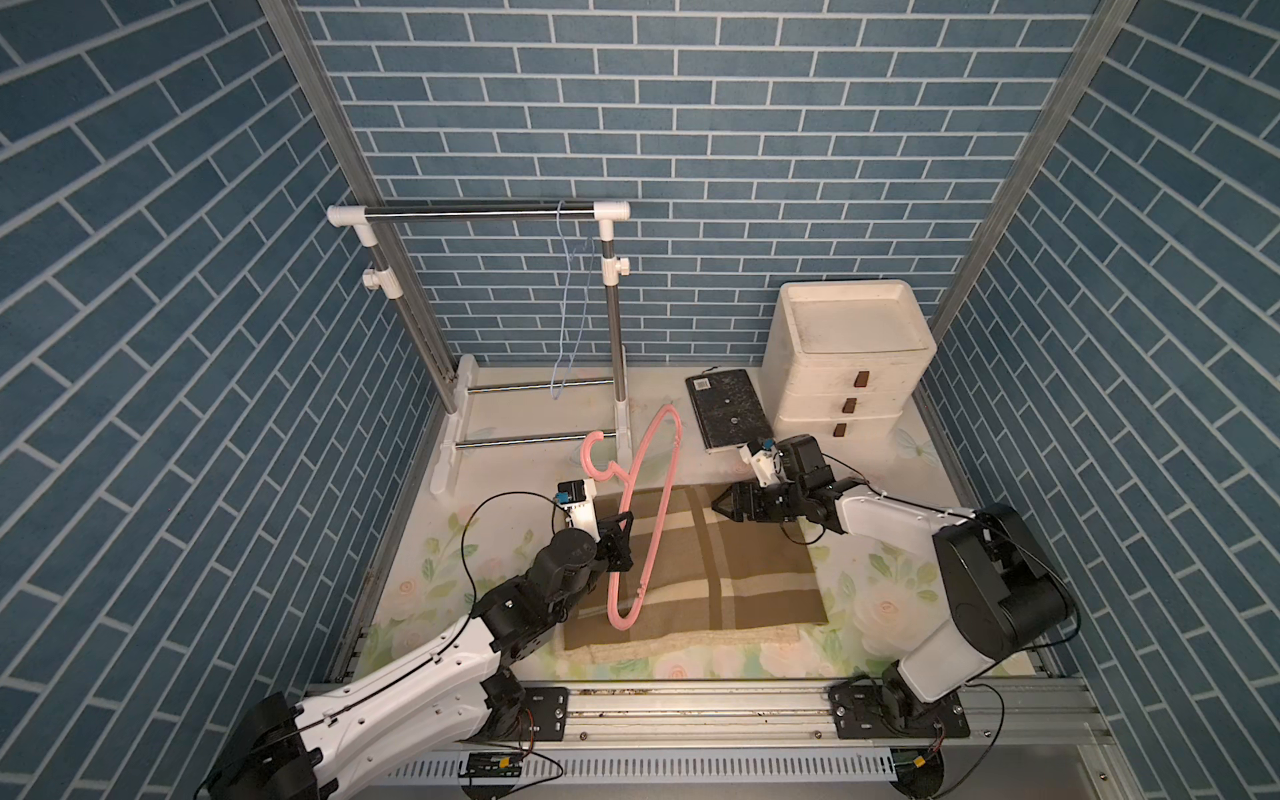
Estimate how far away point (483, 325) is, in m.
1.177
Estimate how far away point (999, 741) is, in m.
0.695
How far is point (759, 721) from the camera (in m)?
0.757
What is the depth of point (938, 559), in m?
0.504
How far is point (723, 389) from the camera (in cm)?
116.0
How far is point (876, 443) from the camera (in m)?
1.084
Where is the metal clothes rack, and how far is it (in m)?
(457, 385), 1.132 m
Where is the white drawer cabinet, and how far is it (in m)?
(845, 359), 0.904 m
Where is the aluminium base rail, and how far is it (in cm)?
(587, 741), 73.2 cm
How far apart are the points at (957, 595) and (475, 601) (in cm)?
52.1
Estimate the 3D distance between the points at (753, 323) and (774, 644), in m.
0.690
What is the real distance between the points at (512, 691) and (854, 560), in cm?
62.1
